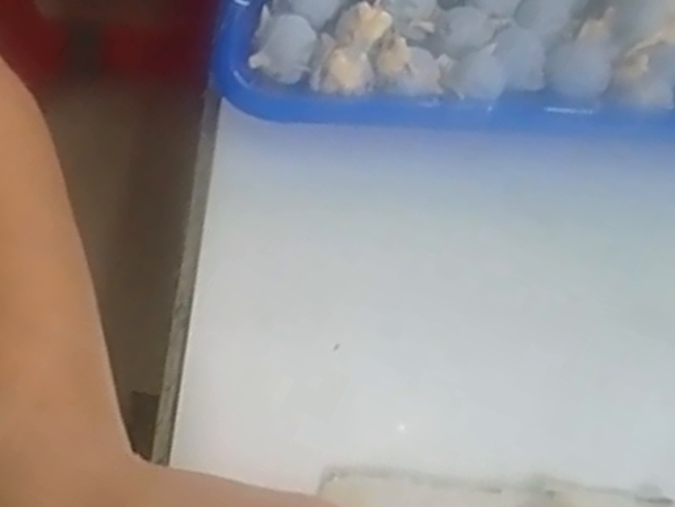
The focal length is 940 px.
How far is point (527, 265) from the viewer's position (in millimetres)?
365

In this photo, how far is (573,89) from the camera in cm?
38.6

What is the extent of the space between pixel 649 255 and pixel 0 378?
244 mm

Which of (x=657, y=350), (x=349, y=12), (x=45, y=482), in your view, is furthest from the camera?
(x=349, y=12)

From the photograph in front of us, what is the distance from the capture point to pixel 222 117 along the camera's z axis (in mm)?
379

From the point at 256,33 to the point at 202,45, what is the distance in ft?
3.288

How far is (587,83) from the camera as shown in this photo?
1.262 ft

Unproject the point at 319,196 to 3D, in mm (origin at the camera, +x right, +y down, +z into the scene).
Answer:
(-7, -23, 374)

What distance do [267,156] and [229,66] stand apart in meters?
0.041

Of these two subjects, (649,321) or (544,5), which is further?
(544,5)

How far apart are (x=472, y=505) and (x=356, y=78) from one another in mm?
168

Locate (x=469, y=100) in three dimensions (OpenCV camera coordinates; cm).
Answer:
(5.3, -6.2, 37.6)

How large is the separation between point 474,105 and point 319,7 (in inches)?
3.22

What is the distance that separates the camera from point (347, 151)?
0.379m

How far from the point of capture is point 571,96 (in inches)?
15.18

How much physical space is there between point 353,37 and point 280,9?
0.120 feet

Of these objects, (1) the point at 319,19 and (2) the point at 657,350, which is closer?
(2) the point at 657,350

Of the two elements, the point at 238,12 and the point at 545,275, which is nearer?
the point at 545,275

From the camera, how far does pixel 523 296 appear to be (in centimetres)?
36.3

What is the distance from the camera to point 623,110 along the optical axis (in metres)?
0.381

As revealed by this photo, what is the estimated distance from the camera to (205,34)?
4.423 feet

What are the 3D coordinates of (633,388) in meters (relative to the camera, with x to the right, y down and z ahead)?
(0.110, 0.050, 0.350)

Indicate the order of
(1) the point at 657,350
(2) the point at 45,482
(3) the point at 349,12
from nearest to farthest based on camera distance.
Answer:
(2) the point at 45,482
(1) the point at 657,350
(3) the point at 349,12
